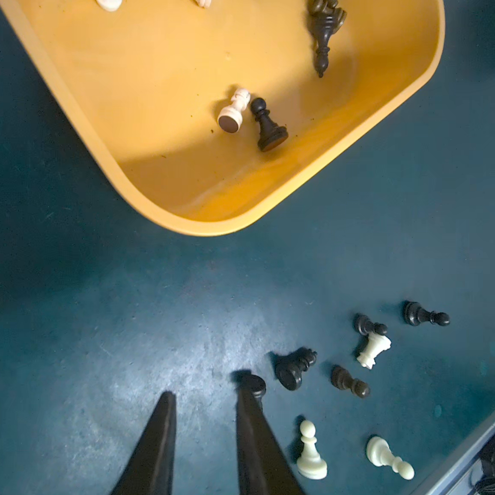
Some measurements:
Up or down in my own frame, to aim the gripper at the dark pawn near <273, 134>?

up

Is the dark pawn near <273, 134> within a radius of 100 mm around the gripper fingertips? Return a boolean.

False

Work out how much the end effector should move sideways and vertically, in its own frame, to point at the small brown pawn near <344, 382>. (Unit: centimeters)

11.0 right; 10.1 down

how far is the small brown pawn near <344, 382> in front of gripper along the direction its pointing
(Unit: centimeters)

9.6

